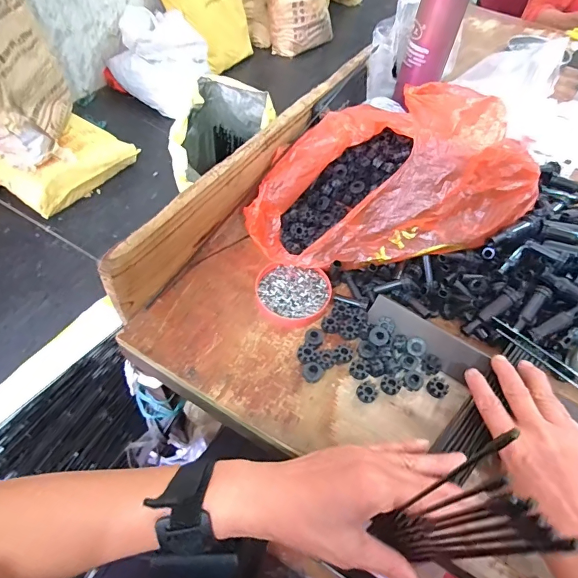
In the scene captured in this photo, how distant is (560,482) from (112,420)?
0.999 metres

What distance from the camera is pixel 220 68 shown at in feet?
7.532

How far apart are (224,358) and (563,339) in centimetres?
35.1

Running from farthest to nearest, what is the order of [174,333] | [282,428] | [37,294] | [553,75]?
[37,294]
[553,75]
[174,333]
[282,428]

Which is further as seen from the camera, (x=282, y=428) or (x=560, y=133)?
(x=560, y=133)

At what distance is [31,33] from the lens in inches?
54.79

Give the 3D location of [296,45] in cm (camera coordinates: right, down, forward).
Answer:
(4.6, -152.3, 252.8)

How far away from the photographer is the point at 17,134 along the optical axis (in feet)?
4.549

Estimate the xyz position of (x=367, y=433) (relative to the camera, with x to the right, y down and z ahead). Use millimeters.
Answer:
(72, 132, 369)

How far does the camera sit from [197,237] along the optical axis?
1.517 ft

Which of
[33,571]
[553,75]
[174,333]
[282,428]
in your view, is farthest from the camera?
[553,75]

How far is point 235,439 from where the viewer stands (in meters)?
0.482

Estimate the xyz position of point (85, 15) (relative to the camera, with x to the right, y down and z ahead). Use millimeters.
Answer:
(-930, -1249, 1845)

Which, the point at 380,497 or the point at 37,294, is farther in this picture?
the point at 37,294

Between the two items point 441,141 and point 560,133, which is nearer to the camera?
point 441,141

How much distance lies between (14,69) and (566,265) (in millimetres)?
1670

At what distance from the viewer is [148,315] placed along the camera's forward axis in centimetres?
42.6

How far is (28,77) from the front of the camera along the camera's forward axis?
1416 millimetres

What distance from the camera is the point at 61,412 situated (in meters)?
1.097

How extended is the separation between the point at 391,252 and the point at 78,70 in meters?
2.161

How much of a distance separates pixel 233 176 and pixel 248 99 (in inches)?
19.15

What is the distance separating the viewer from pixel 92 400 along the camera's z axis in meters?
1.086

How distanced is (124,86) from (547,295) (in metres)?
2.231
